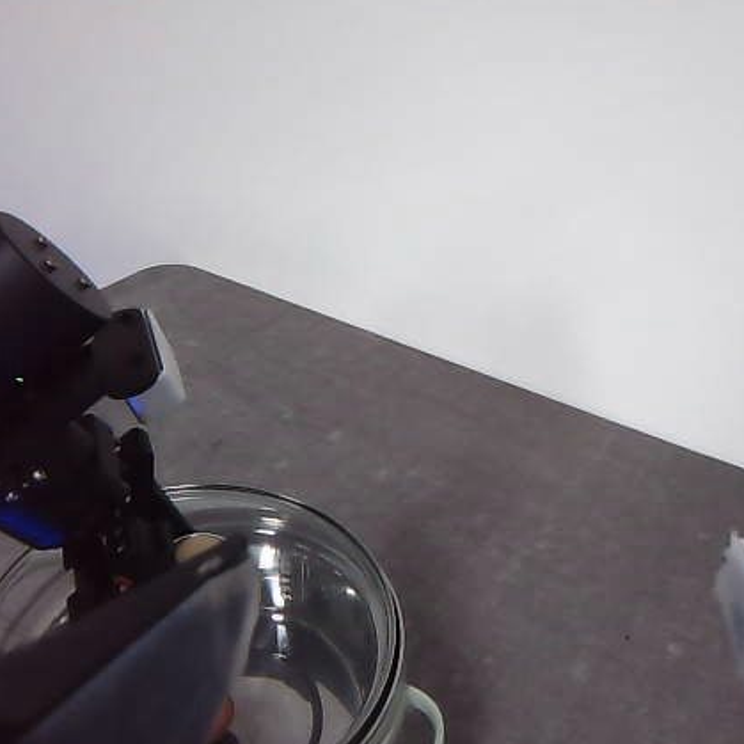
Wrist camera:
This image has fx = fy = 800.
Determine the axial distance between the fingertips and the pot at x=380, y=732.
241 millimeters
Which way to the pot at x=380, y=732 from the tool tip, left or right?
left
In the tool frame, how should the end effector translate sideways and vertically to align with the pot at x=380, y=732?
62 millimeters to the left, then 268 millimeters down
